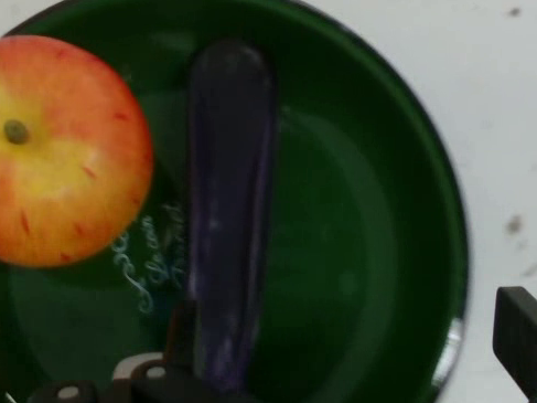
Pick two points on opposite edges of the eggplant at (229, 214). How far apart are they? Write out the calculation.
Real size ≈ 3.1 cm
Endpoints: (189, 214), (269, 214)
Size in pixels = 269 − 189 = 80 px
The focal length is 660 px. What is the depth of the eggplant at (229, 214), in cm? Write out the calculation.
Depth = focal length × real size / size in pixels = 660 × 3.1 / 80 = 25.6 cm
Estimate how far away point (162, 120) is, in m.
0.29
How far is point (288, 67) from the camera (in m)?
0.28
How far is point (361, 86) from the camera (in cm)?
27.2
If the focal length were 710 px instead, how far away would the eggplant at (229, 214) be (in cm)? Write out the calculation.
Depth = focal length × real size / size in pixels = 710 × 3.1 / 80 = 27.5 cm
